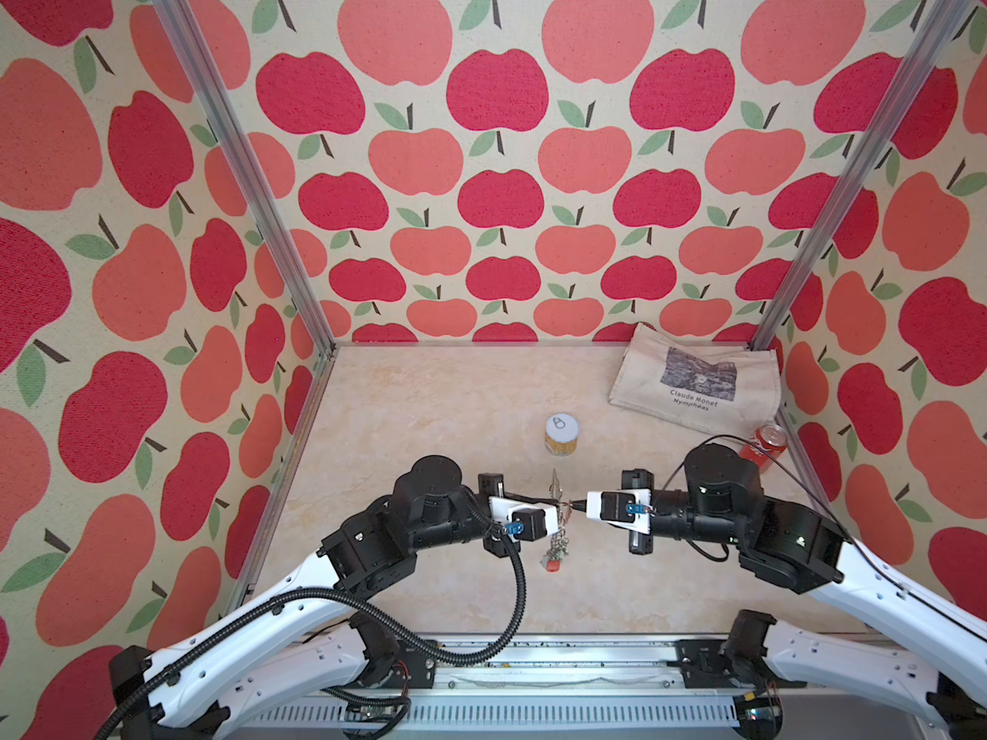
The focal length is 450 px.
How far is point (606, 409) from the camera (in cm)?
110.6
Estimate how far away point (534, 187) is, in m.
0.97
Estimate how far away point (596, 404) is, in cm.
111.4
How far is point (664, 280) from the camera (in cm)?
113.5
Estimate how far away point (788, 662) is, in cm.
60.1
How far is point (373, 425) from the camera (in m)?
1.08
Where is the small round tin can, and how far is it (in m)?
(562, 431), 0.994 m
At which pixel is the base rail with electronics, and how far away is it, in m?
(435, 687), 0.749 m
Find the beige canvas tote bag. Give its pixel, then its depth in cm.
(725, 392), 102.1 cm
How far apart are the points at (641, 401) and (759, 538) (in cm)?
61.2
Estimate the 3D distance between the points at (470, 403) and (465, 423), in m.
0.06
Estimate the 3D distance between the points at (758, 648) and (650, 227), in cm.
83.2
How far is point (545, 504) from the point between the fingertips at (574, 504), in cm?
9.8
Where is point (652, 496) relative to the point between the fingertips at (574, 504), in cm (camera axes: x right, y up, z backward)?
8.7, 2.8, 6.6
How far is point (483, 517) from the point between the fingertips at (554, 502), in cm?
11.9
